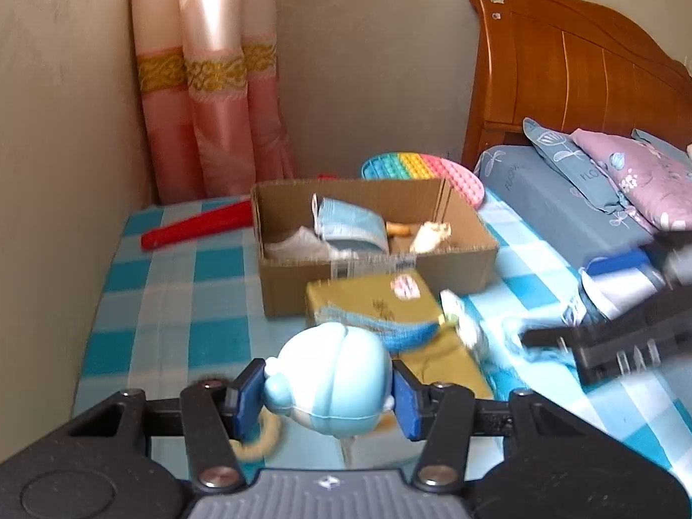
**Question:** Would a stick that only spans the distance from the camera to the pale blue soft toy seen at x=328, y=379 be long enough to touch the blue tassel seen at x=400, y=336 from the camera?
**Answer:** no

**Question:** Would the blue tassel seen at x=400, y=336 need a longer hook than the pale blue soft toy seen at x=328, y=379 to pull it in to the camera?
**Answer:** yes

